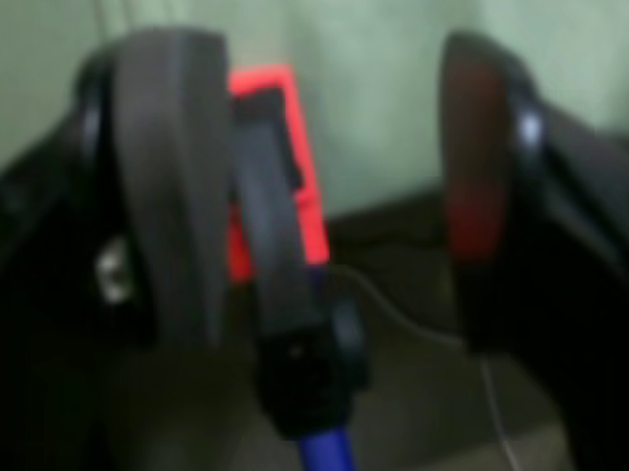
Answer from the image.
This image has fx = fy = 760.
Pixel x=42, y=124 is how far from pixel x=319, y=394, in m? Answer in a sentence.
The actual distance between pixel x=319, y=394 and pixel x=42, y=124 is close to 0.101 metres.

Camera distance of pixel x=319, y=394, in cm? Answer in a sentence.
The distance from the camera to pixel x=319, y=394 is 17.5 centimetres.

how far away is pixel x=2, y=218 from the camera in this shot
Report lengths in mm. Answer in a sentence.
Pixel x=2, y=218 sits 79 millimetres from the camera.

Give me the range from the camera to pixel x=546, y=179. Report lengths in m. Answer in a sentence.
Pixel x=546, y=179 sits 0.082 metres from the camera.

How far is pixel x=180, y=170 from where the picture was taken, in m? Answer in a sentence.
The range from the camera to pixel x=180, y=170 is 0.088 metres.

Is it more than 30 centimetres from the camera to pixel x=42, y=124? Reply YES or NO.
NO

